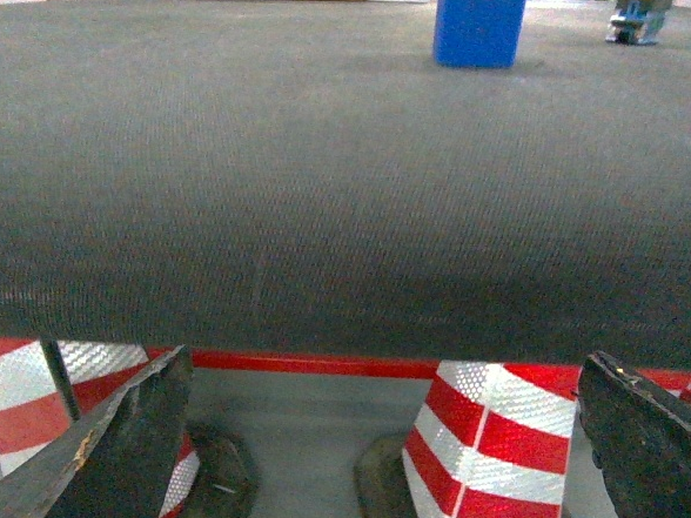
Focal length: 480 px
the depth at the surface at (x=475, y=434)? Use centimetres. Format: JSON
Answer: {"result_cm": 55.6}
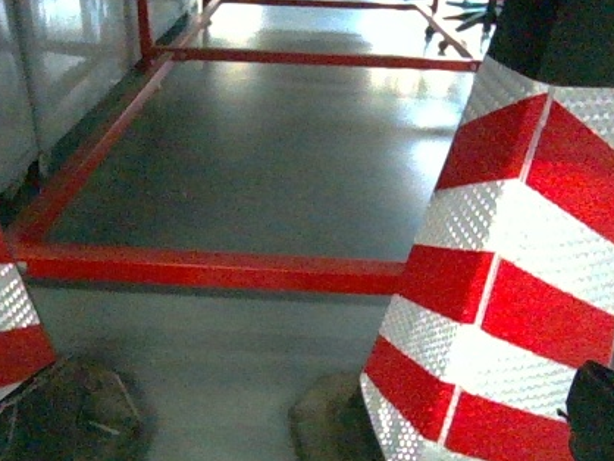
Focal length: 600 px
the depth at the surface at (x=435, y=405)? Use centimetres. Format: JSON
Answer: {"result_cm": 54.2}
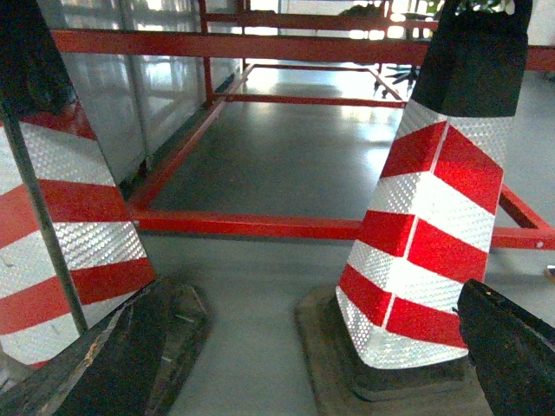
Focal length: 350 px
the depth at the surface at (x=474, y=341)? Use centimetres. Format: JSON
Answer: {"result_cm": 9.5}
